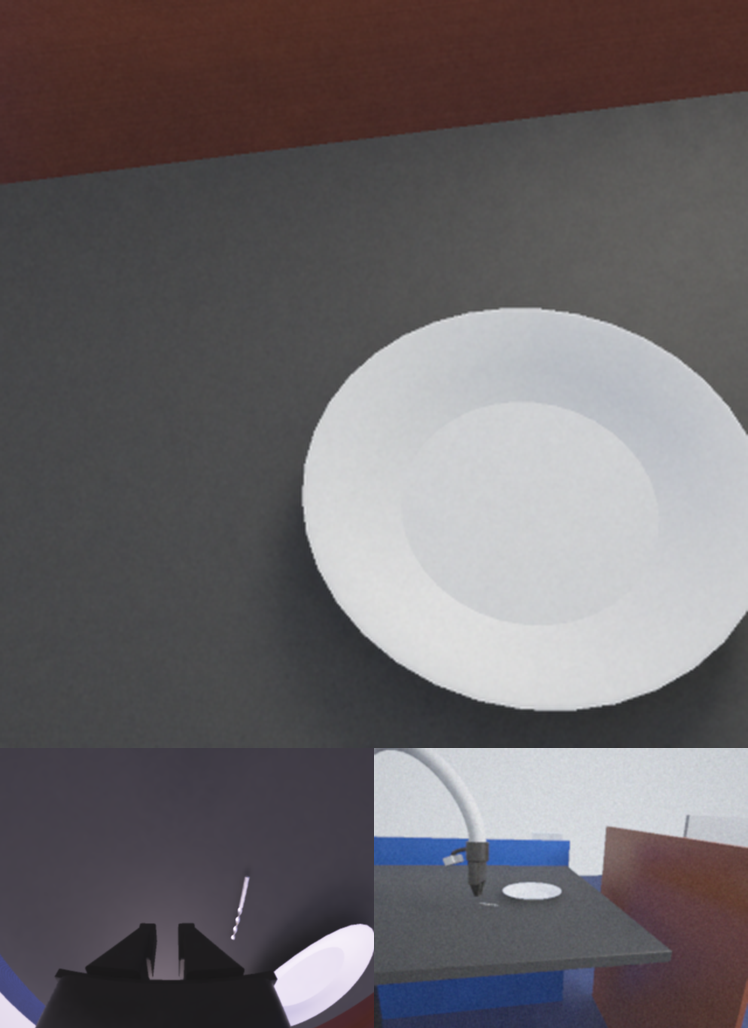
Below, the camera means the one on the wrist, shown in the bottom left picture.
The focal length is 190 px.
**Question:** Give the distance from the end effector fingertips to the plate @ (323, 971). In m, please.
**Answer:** 0.245 m

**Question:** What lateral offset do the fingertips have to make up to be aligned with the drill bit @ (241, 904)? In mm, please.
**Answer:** right 60 mm

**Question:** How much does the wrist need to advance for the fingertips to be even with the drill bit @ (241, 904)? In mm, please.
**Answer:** 42 mm

